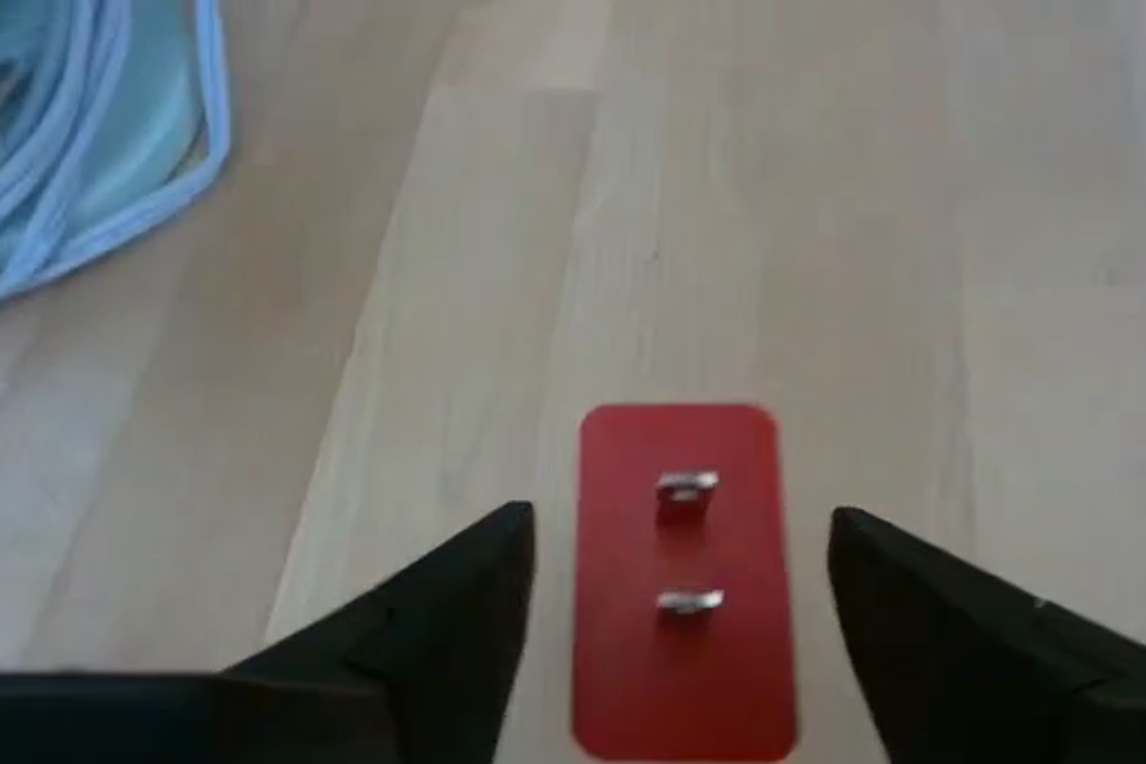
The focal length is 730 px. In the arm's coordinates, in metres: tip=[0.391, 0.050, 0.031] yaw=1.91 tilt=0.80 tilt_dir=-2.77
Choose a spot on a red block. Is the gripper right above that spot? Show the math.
Red block: at (686, 586)
Where the gripper would land: (678, 536)
Error right in the image ~ -0.001 m
Error up in the image ~ -0.011 m
Image right, in the arm's axes = (cos(yaw), sin(yaw)) = (cos(1.91), sin(1.91)) = (-0.333, 0.943)
Image up, in the arm's axes = (-sin(yaw), cos(yaw)) = (-0.943, -0.333)
Move = error right * image right + error up * image up = -0.001 * (-0.333, 0.943) + (-0.011) * (-0.943, -0.333) = (0.011, 0.003) m
New position = tip + move = (0.391, 0.050) + (0.011, 0.003) = (0.402, 0.053) m
Distance to move = sqrt(0.011**2 + 0.003**2) = 0.011 m
Lined up (within 0.02 m)? 0.011 < 0.02, so yes
